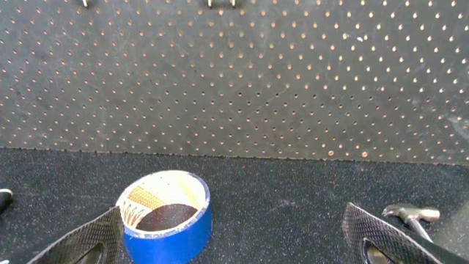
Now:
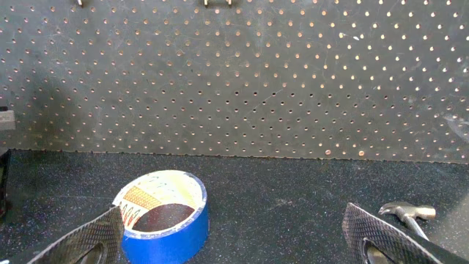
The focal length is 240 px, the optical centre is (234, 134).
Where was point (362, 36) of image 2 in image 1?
[366, 37]
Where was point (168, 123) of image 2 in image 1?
[172, 123]
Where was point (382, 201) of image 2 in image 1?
[386, 202]
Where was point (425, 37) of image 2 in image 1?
[429, 38]
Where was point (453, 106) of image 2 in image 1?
[458, 108]
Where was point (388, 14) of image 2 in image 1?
[392, 15]
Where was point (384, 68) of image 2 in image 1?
[388, 69]
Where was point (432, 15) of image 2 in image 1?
[437, 16]
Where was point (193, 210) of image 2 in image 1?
[196, 210]
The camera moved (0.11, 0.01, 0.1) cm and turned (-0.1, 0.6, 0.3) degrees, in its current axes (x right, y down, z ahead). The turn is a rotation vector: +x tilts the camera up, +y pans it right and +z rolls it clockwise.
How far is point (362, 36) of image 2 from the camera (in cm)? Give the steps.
In image 1: (366, 37)
Lens distortion: small
Without the rotation = (366, 37) rotated by (0.1, -0.6, -0.3) degrees = (362, 36)
Shift in x = 362 - 362 = 0 px, too small to triangulate
Estimated depth: about 30.0 cm
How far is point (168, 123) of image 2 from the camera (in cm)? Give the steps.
In image 1: (172, 123)
Lens distortion: small
Without the rotation = (172, 123) rotated by (0.1, -0.6, -0.3) degrees = (169, 123)
Shift in x = 169 - 168 = 1 px, too small to triangulate
Estimated depth: about 37.4 cm
